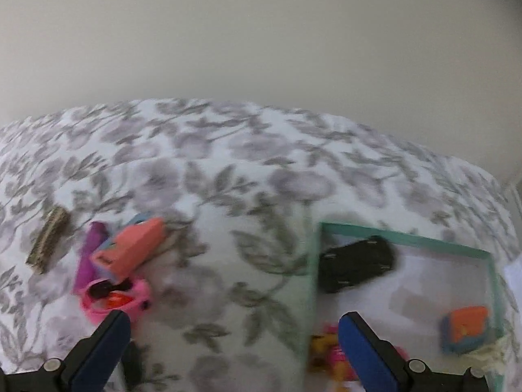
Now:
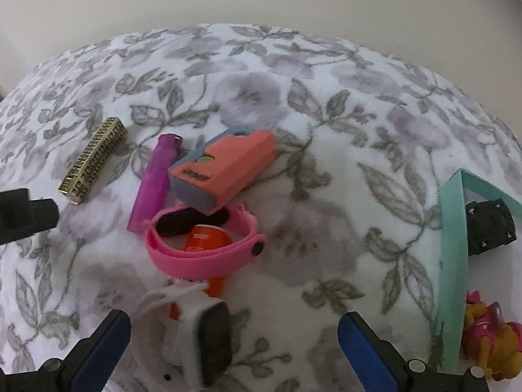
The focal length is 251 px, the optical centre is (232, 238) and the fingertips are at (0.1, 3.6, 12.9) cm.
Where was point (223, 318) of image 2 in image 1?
[132, 351]
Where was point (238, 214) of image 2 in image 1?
[136, 282]
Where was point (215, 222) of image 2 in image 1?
[122, 289]
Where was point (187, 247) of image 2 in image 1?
[107, 306]
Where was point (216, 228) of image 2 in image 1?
[121, 293]
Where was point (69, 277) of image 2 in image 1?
[38, 326]
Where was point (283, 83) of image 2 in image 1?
[181, 166]
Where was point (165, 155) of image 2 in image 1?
[94, 239]
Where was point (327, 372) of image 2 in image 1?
[205, 388]
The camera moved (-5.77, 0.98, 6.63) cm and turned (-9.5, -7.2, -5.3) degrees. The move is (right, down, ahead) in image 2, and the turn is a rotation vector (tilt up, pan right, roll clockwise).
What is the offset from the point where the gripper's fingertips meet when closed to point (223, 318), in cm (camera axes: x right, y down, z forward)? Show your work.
Same point in image 1: (132, 351)
Lens distortion: too large to triangulate
Estimated depth ≈ 11.9 cm
Right of the camera = (x − centre x) × depth / focal length = (223 − 232) × 11.9 / 251 = -0.4 cm
Down from the camera = (y − centre y) × depth / focal length = (318 − 238) × 11.9 / 251 = 3.8 cm
From the fingertips = (right, down, depth) − fingertips = (-0.4, 3.8, 11.9) − (0.1, 3.6, 12.9) = (-0.5, 0.2, -1.0) cm
Between the fingers? yes
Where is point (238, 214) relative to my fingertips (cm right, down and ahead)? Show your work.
Same point in image 1: (136, 282)
Lens distortion: too large to triangulate
Estimated depth ≈ 13.4 cm
Right of the camera = (x − centre x) × depth / focal length = (238 − 232) × 13.4 / 251 = 0.3 cm
Down from the camera = (y − centre y) × depth / focal length = (214 − 238) × 13.4 / 251 = -1.3 cm
From the fingertips = (right, down, depth) − fingertips = (0.3, -1.3, 13.4) − (0.1, 3.6, 12.9) = (0.2, -4.9, 0.5) cm
Between the fingers? no
